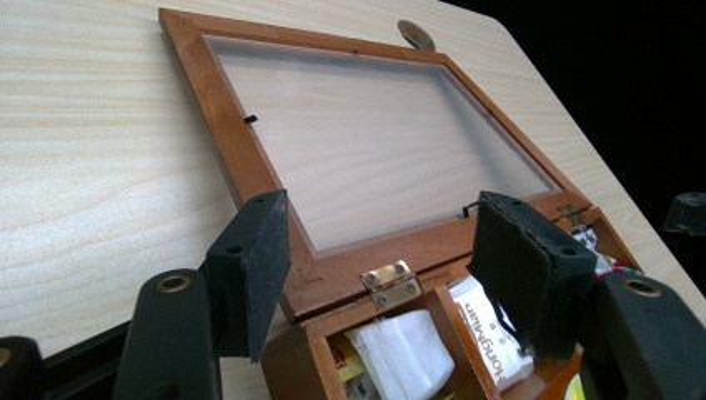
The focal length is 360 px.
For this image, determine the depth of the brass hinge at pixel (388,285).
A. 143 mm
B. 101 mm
A
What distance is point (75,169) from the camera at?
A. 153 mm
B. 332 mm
A
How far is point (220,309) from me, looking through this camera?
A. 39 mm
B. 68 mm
B
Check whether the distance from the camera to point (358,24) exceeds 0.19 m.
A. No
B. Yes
B
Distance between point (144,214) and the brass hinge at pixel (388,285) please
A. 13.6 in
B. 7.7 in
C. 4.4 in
C
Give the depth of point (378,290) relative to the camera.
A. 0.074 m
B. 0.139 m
B
